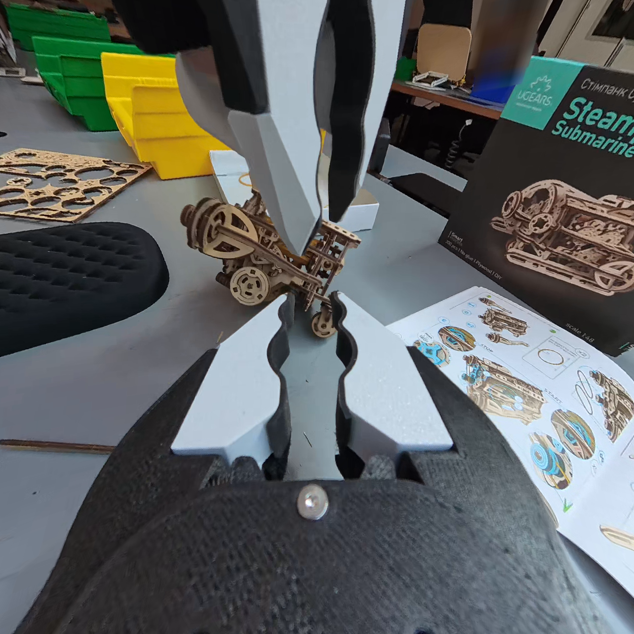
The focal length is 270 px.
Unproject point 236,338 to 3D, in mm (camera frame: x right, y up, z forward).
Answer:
(-30, -8, 99)

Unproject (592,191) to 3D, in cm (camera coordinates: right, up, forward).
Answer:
(21.4, 9.8, 20.6)

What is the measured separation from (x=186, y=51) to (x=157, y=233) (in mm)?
236

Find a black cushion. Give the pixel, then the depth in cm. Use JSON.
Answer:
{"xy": [68, 281], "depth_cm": 19.8}

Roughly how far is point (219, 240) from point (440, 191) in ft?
1.430

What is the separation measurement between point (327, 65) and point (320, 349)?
161 millimetres

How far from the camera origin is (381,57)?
94mm

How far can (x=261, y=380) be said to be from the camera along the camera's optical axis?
0.266 feet

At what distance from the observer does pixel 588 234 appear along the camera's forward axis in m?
0.216

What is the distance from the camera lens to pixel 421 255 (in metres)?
0.315

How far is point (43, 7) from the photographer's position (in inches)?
34.32

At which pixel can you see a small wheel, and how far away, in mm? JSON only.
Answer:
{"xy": [322, 326], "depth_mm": 204}

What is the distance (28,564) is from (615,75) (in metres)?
0.428

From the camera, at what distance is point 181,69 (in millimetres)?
91

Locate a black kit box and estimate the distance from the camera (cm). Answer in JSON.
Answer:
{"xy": [548, 188], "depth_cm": 22.8}

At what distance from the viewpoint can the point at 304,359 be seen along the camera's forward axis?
0.200 metres

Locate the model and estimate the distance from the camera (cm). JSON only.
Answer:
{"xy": [254, 261], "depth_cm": 16.9}

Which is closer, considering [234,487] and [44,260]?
[234,487]

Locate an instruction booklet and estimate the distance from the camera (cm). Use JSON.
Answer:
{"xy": [514, 394], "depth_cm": 18.4}

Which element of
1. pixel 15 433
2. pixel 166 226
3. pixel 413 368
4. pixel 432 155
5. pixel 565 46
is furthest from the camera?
pixel 565 46

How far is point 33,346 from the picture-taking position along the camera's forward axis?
0.591ft

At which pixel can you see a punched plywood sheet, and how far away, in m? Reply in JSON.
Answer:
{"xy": [58, 182], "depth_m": 0.327}
